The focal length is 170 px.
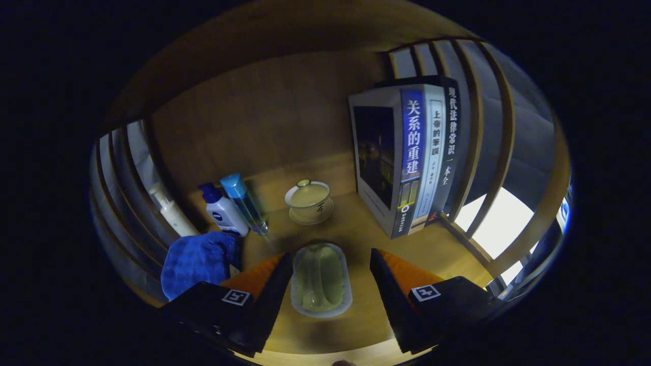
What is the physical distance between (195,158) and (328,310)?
0.382 m

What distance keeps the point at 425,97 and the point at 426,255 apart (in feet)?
0.816

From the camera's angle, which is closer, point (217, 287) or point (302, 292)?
point (217, 287)

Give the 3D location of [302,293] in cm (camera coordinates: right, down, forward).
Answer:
(-3.3, 14.3, 16.2)

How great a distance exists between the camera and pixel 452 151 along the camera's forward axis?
17.6 centimetres

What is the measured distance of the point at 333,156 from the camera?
0.337m

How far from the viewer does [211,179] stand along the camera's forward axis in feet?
0.958

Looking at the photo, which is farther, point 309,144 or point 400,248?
point 309,144

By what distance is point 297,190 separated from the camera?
30.8cm

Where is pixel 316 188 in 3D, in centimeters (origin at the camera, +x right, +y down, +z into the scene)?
(-2.6, -0.3, 30.2)

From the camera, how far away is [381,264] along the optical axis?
0.381 feet

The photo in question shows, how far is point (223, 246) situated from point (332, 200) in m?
0.255

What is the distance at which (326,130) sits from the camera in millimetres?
304

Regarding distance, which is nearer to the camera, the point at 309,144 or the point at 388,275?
the point at 388,275

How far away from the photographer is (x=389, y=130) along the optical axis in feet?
0.580

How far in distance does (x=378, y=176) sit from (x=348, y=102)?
0.178 metres

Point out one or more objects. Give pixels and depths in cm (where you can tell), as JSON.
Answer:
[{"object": "countertop", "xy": [356, 229], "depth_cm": 29.1}, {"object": "pale oval dish", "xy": [321, 280]}]

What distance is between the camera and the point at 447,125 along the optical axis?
0.497ft
